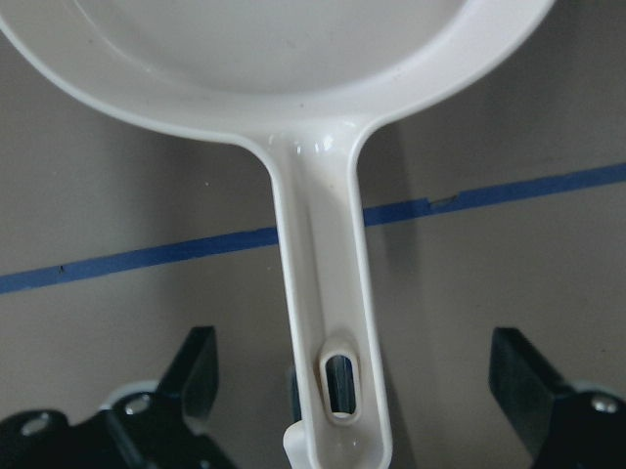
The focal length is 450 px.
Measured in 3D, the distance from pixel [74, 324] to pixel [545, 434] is 22.2cm.
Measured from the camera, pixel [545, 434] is 10.5cm away.
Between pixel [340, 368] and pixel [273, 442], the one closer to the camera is pixel [340, 368].
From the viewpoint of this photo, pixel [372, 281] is 24.0cm away.
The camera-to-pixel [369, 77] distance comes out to 21.1cm.
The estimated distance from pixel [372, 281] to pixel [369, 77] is 10.3cm.
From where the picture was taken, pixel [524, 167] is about 23.1cm away.
